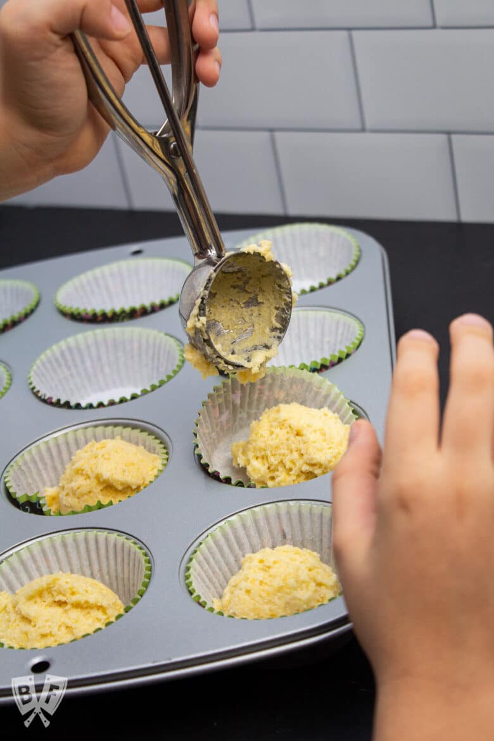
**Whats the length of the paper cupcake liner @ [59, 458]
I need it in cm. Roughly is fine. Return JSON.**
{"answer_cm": 7}

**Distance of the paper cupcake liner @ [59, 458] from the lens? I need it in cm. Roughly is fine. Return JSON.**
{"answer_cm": 56}

